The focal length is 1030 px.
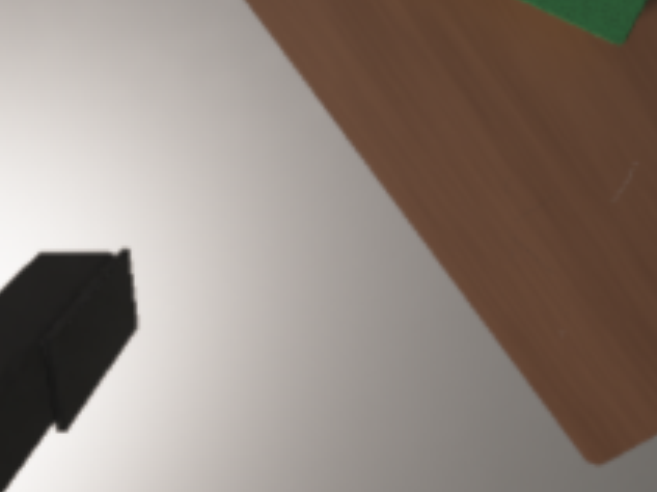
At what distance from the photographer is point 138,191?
49.8cm

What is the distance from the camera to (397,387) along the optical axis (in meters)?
0.525

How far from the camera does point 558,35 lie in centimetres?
44.3

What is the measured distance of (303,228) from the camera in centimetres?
49.6

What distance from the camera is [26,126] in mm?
491

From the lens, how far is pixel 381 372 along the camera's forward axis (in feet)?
1.714

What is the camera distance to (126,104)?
0.481 m
